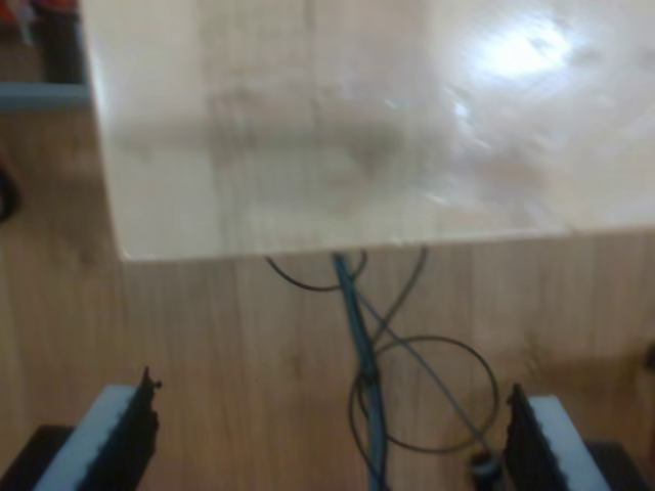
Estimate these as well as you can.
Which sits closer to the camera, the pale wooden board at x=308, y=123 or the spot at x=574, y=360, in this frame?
the pale wooden board at x=308, y=123
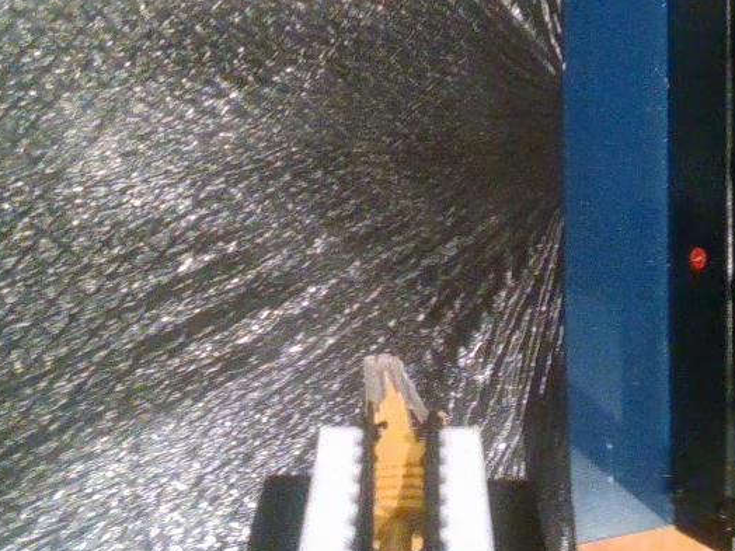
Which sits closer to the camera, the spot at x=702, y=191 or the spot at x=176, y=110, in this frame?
the spot at x=176, y=110
